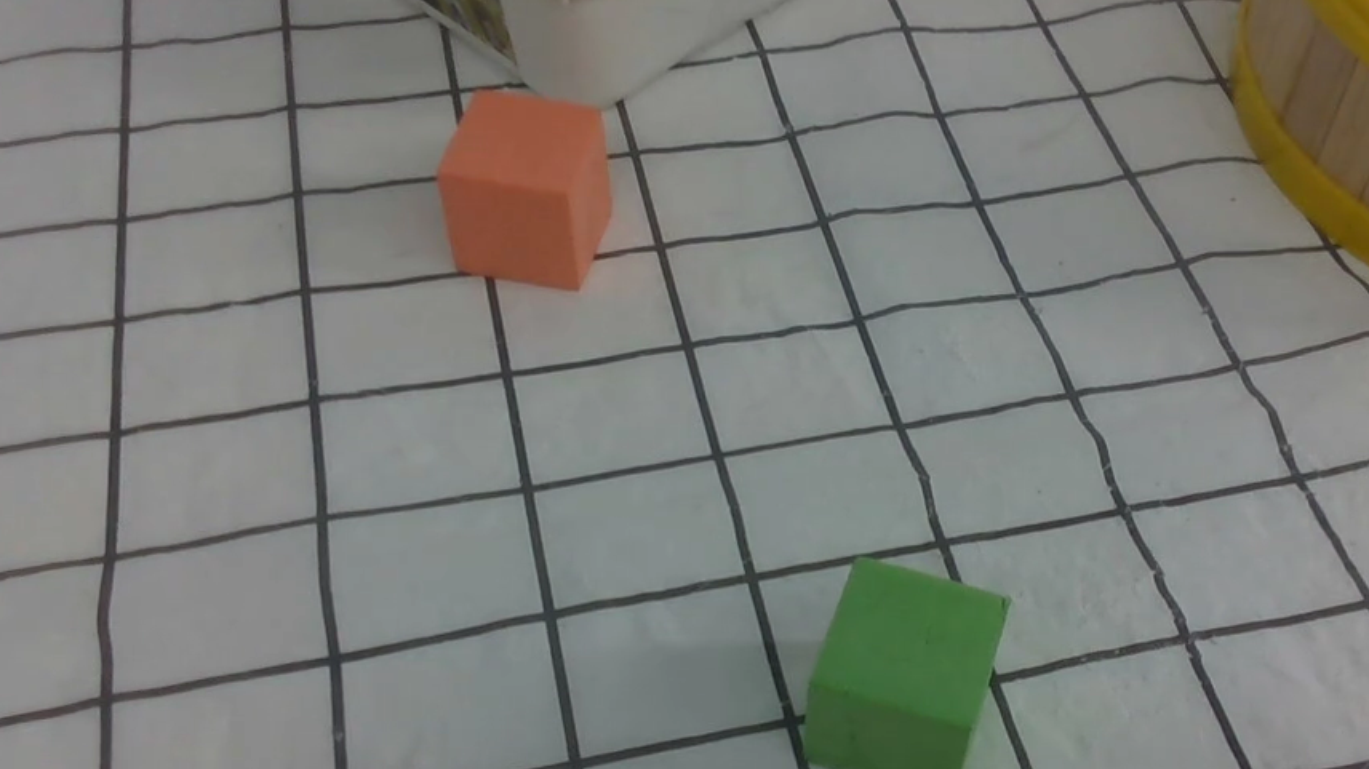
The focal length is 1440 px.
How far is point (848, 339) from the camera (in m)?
0.389
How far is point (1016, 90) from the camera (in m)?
0.454
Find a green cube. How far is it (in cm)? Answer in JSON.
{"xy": [904, 670], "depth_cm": 28.9}
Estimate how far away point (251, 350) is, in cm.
37.7
